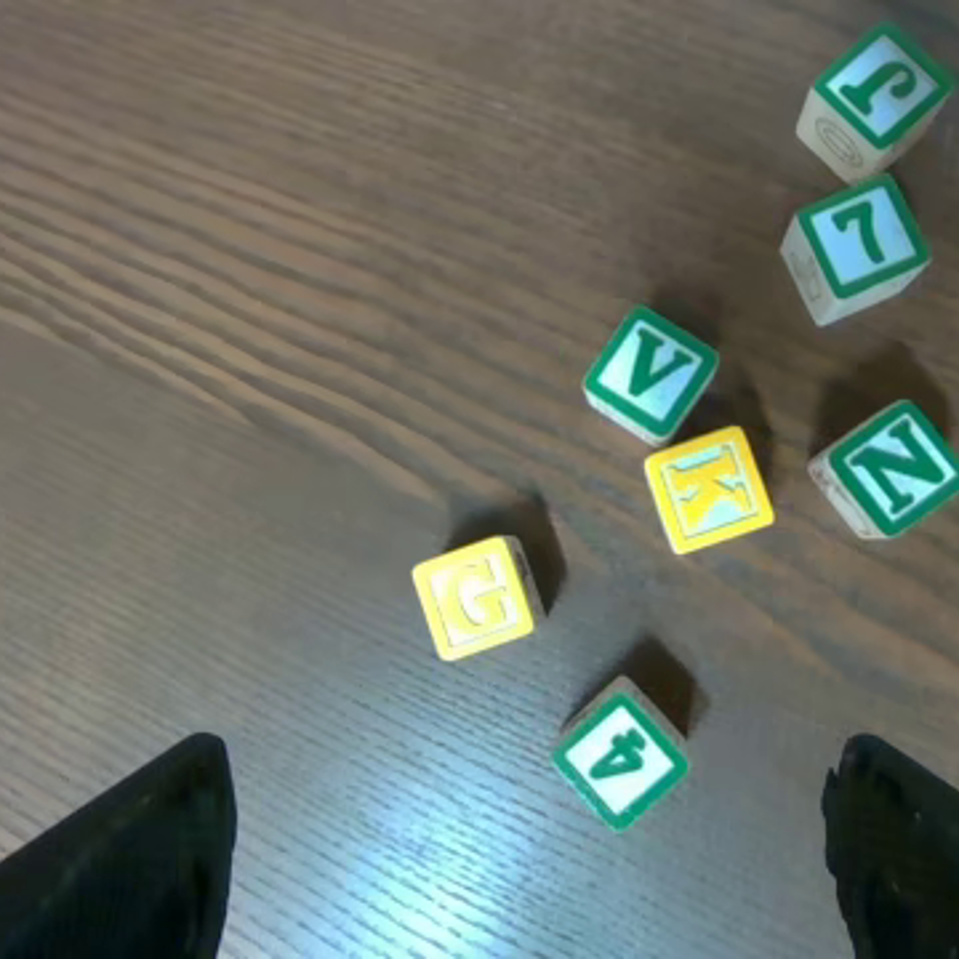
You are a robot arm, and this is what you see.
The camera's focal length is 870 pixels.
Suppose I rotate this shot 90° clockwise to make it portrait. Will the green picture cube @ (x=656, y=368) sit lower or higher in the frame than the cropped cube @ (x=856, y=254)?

higher

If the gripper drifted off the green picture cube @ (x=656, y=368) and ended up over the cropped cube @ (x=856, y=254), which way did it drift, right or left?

right

